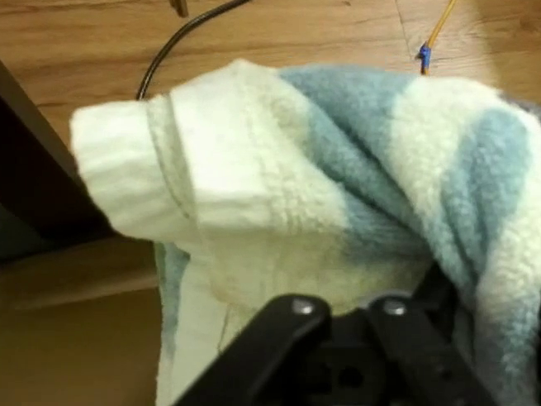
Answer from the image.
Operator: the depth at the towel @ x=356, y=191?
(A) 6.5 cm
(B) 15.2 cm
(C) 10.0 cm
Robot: (B)
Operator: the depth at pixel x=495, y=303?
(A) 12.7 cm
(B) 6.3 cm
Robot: (A)
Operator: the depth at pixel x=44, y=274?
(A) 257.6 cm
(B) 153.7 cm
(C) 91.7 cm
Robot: (C)
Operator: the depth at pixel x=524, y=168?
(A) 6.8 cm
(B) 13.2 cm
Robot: (B)
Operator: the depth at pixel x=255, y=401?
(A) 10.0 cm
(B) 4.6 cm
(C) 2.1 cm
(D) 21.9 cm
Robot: (A)
